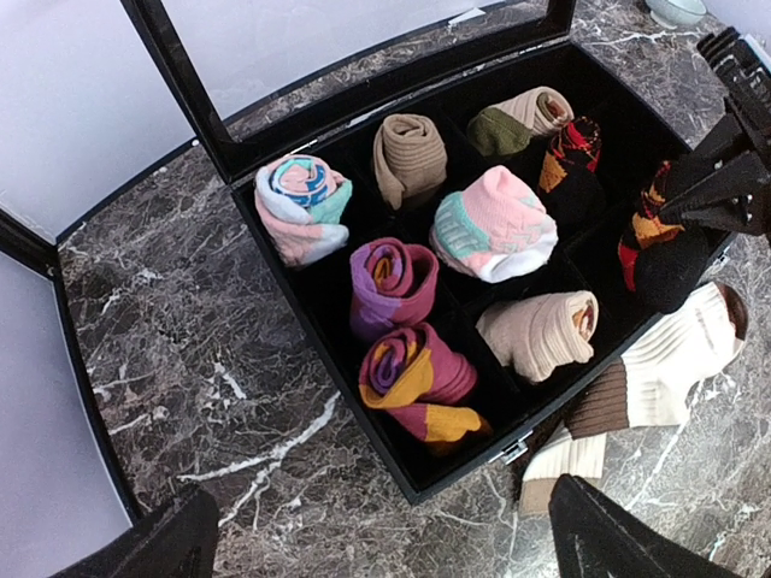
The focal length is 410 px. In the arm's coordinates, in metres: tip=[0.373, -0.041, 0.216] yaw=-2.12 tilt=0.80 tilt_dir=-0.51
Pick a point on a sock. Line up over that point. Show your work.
Sock: pixel (411, 155)
Where the gripper would land: (395, 477)
Error right in the image ≈ 0.018 m
Error up in the image ≈ 0.208 m
Image right, in the arm's axes = (cos(yaw), sin(yaw)) = (cos(-2.12), sin(-2.12)) = (-0.522, -0.853)
Image up, in the arm's axes = (-sin(yaw), cos(yaw)) = (0.853, -0.522)
Move = error right × image right + error up × image up = 0.018 × (-0.522, -0.853) + 0.208 × (0.853, -0.522) = (0.168, -0.124) m
Target = tip + move = (0.373, -0.041) + (0.168, -0.124) = (0.541, -0.165) m
Distance to move = √(0.168² + (-0.124)²) = 0.209 m
Already lined up (within 0.02 m)? 0.209 ≥ 0.02, so no
